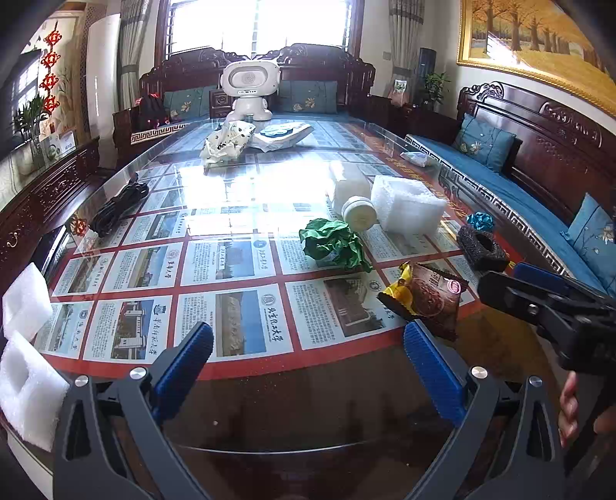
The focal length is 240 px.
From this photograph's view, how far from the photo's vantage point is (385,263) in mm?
258

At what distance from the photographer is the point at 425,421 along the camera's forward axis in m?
0.129

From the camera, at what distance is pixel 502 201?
2.406 ft

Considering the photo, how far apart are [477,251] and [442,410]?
10.11 inches

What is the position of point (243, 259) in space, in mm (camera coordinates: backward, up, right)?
(-243, -3, -69)

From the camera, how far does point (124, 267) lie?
21.4 cm

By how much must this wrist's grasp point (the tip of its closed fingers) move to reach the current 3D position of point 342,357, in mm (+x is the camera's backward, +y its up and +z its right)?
(-41, -43, 26)

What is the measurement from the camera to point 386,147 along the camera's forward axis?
2.265ft

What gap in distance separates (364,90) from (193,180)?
210.0 centimetres

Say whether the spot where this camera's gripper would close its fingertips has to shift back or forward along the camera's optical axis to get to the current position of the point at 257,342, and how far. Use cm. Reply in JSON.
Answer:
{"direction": "forward", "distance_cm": 4.5}

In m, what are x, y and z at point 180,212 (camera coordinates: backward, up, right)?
(-0.306, 0.065, -0.188)

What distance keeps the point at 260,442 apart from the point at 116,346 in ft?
0.484

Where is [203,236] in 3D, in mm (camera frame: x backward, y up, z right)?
(-267, 24, -128)

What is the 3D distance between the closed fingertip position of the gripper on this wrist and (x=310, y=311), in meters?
0.074

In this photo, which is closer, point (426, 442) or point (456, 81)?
point (426, 442)

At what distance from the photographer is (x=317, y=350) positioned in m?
0.175

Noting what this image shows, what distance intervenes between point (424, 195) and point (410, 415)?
0.893 feet

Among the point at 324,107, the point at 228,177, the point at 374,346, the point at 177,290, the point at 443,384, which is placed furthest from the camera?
the point at 324,107

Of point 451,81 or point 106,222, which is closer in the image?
point 106,222

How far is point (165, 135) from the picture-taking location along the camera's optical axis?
1328mm

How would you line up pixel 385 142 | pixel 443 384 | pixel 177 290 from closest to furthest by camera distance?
1. pixel 443 384
2. pixel 177 290
3. pixel 385 142

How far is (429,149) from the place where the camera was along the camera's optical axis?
1.188m

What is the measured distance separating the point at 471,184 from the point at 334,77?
159.2cm

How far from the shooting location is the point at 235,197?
0.345 meters

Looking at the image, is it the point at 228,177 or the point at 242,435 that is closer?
the point at 242,435

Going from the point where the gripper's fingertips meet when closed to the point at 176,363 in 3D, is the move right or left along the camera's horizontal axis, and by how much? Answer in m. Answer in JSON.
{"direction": "left", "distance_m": 0.051}

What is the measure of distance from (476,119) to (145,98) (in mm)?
2544
